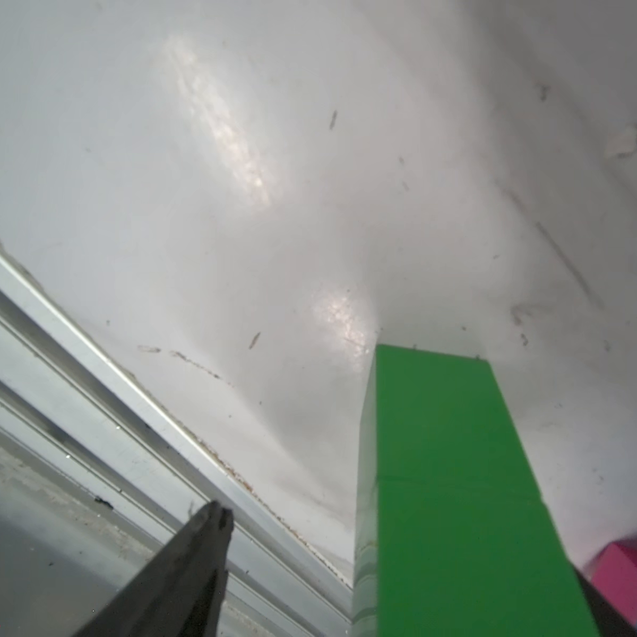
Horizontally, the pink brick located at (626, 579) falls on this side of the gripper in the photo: right
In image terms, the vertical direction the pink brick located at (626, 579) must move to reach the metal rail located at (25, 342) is up.
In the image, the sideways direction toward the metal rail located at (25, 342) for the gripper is left.
